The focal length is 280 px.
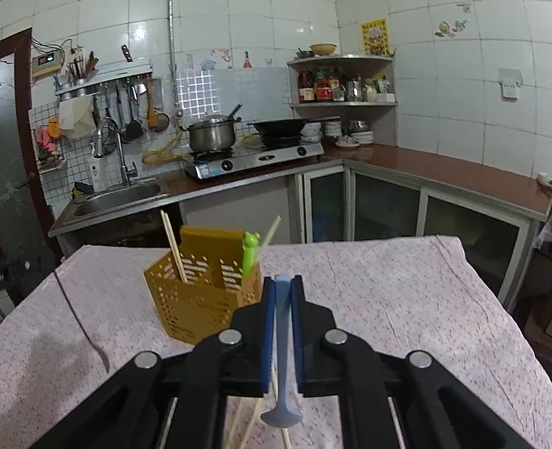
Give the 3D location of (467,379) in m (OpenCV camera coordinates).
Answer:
(0.255, 0.213, 0.259)

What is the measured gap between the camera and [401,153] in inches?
60.82

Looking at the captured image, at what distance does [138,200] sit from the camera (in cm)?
117.0

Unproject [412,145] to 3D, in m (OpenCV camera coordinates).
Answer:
(0.927, -0.526, 1.642)

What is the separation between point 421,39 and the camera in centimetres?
125.7

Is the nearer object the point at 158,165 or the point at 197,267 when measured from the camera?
the point at 197,267

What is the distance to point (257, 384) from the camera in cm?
6.3

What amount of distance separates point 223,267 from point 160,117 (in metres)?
1.336

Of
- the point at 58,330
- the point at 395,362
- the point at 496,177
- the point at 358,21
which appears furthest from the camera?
the point at 358,21

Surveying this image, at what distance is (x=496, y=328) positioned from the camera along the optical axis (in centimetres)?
31.4

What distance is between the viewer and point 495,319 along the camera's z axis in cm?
33.1

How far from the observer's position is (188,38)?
134.4cm

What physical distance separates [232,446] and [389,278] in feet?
1.325

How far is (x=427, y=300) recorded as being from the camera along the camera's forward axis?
16.53 inches

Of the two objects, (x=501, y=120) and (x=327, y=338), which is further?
(x=501, y=120)

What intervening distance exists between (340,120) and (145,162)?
140.3 cm

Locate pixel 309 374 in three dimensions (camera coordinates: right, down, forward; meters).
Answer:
(0.009, 0.041, 0.066)

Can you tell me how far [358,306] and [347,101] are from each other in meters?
1.586

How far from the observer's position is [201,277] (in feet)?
1.359

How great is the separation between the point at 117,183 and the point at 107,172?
0.307ft

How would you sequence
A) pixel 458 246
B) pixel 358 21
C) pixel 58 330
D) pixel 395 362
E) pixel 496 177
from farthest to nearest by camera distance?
1. pixel 358 21
2. pixel 496 177
3. pixel 458 246
4. pixel 58 330
5. pixel 395 362

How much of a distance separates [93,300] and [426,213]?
1.248 m

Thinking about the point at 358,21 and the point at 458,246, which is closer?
the point at 458,246
